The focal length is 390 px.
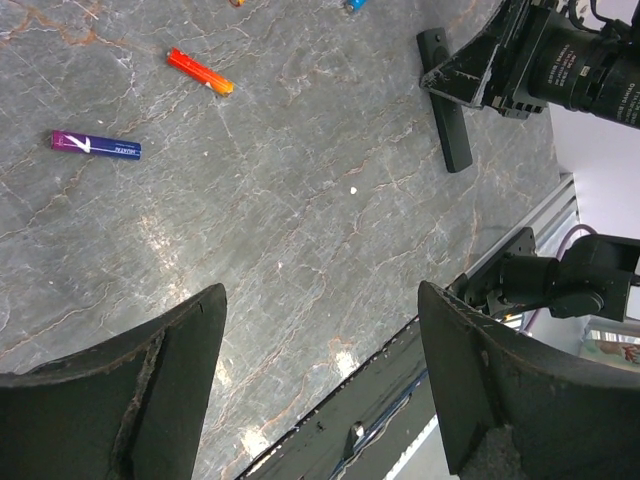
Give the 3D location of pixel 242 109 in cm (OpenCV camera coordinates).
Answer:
(-5.9, -9.3, 27.6)

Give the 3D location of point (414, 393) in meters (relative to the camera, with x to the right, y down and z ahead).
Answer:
(0.091, 0.157, 0.403)

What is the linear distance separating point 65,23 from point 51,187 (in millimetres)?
88

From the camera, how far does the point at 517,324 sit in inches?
22.25

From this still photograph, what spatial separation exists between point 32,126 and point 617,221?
0.819 meters

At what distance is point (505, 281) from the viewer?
19.31 inches

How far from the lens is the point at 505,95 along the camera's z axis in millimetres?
338

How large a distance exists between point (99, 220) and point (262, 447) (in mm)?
199

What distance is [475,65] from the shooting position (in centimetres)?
34.9

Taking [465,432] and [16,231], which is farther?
[16,231]

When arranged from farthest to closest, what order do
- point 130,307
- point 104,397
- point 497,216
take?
point 497,216 → point 130,307 → point 104,397

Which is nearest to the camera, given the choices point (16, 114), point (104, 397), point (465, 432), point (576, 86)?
point (104, 397)

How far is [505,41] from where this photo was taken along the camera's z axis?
0.324 meters

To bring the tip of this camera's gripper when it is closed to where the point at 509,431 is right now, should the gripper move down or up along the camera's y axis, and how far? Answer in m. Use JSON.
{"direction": "down", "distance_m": 0.017}

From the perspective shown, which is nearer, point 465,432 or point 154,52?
point 465,432

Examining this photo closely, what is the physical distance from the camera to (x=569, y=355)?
8.2 centimetres

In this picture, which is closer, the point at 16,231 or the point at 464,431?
the point at 464,431

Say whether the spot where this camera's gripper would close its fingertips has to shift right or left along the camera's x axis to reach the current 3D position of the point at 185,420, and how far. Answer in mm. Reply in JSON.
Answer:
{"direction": "left", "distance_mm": 36}

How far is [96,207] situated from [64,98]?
0.196 feet

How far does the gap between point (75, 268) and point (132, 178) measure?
60 millimetres

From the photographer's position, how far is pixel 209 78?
9.88 inches

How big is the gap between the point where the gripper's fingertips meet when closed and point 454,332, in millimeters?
58

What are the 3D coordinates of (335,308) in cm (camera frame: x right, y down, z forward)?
(0.8, 5.8, 33.6)

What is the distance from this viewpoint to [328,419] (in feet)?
1.090

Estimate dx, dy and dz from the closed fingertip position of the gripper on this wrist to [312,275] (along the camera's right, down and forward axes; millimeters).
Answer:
(-9, 9, 171)

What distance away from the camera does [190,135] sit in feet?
0.829

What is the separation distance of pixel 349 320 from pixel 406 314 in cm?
8.0
